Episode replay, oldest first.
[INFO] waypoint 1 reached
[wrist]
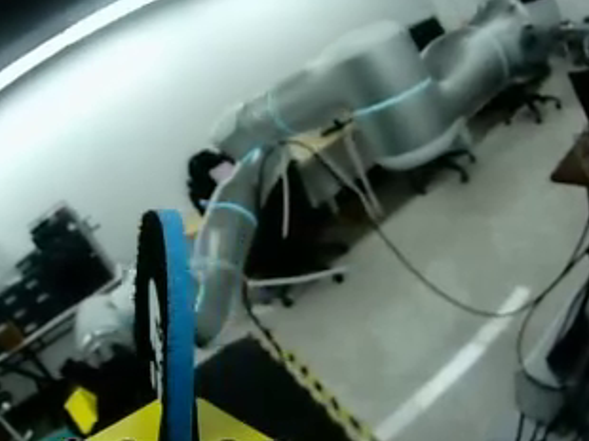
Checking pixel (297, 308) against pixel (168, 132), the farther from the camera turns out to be pixel (168, 132).
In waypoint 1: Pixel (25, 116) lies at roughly 8.8 ft from the camera.
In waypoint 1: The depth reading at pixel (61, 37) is 7.5 ft.
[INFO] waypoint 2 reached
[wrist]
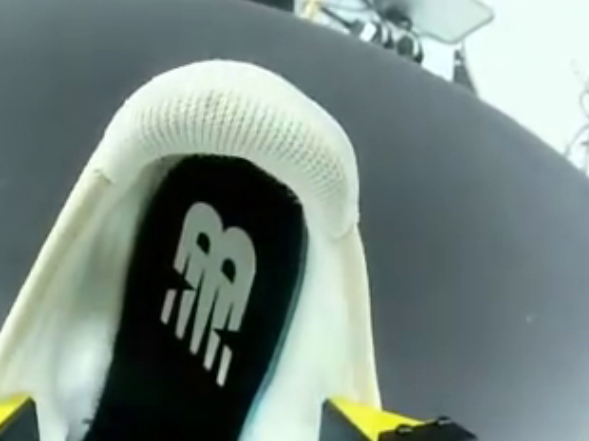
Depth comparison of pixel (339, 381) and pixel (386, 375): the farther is pixel (386, 375).
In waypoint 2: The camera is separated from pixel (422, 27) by 3.0 ft.
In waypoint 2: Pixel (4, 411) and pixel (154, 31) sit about 0.5 ft from each other.
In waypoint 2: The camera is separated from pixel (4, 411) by 0.2 ft.
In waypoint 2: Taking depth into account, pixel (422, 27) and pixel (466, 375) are 3.1 ft apart.
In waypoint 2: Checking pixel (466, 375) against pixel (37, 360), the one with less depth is pixel (37, 360).
